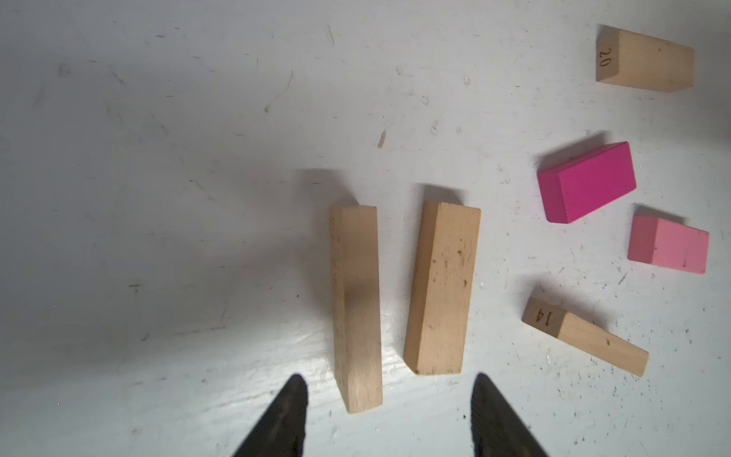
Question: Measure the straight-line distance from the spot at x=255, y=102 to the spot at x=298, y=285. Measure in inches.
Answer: 2.9 in

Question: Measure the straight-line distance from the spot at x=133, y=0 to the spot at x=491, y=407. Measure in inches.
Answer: 6.7 in

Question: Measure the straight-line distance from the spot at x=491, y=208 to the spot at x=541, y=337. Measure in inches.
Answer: 3.2 in

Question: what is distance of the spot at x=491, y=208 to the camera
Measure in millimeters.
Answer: 171 mm

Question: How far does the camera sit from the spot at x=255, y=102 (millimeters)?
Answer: 133 mm

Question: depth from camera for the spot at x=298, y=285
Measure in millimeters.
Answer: 145 mm

